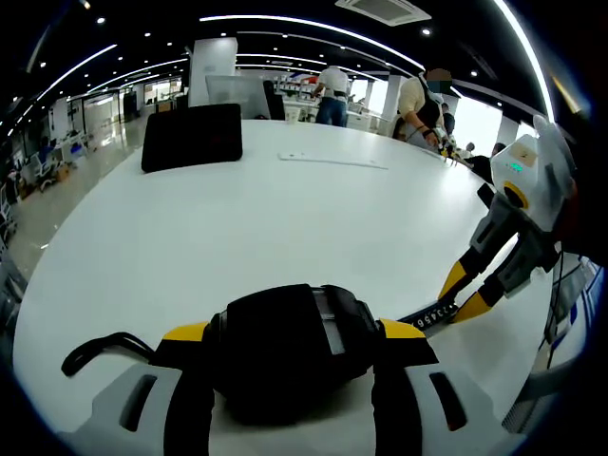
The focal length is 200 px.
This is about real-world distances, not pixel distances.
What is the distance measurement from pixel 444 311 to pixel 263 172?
14.10 inches

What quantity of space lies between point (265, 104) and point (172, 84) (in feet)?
16.314

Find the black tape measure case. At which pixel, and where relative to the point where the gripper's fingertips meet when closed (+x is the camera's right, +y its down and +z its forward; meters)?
(285, 351), offset (-0.009, -0.017, -0.055)

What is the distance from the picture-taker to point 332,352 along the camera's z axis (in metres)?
0.060

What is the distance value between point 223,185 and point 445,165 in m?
1.118

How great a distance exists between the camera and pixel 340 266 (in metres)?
0.213

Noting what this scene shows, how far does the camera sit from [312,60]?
173.28 inches

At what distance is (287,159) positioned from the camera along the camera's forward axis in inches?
17.33

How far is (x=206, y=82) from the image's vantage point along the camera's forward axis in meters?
0.712

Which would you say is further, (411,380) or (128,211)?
(128,211)

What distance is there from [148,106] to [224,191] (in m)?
6.105

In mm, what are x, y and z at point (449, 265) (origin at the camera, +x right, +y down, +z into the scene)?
(220, 51, 234)

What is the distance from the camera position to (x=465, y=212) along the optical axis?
0.403 meters

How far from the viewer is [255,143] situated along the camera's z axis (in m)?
0.519

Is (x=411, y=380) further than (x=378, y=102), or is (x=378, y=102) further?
(x=378, y=102)

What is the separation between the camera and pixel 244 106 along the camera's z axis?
987 millimetres

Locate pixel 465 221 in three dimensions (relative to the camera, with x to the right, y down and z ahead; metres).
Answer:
(0.388, -0.022, 0.357)

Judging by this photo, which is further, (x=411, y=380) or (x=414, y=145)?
(x=414, y=145)
